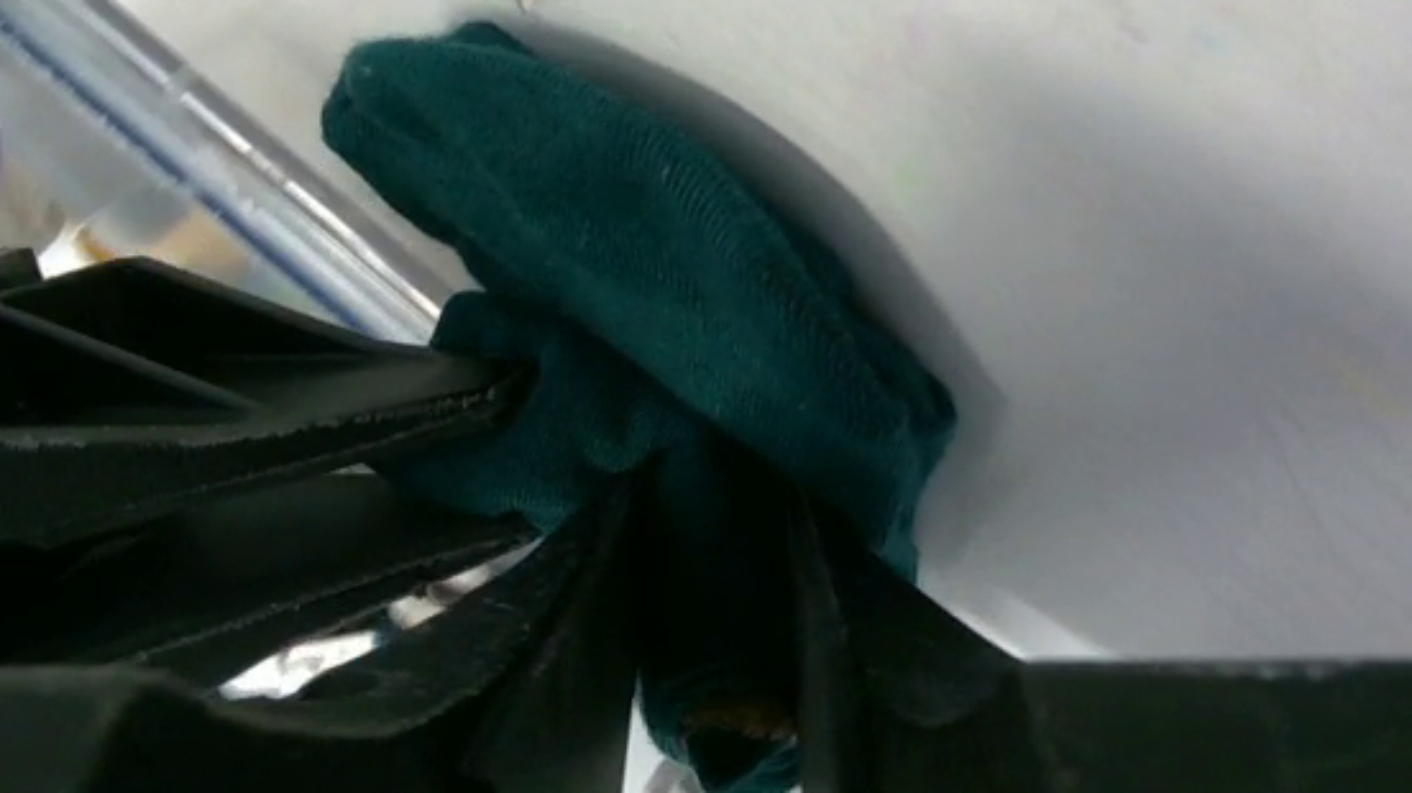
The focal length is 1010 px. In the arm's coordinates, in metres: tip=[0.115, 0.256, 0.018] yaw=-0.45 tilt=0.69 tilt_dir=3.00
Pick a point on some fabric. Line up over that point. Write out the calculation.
Fabric: pixel (691, 331)
Where the gripper would land: (759, 438)
Error right in the image ≈ 0.000 m
Error up in the image ≈ 0.047 m
Image right, in the arm's axes = (cos(yaw), sin(yaw)) = (cos(-0.45), sin(-0.45)) = (0.900, -0.435)
Image up, in the arm's axes = (-sin(yaw), cos(yaw)) = (0.435, 0.900)
Move = error right × image right + error up × image up = 0.000 × (0.900, -0.435) + 0.047 × (0.435, 0.900) = (0.020, 0.042) m
Goal = tip + move = (0.115, 0.256) + (0.020, 0.042) = (0.135, 0.298) m
Length of the move = √(0.020² + 0.042²) = 0.047 m
Lined up before the move (within 0.02 m)? 0.047 ≥ 0.02, so no
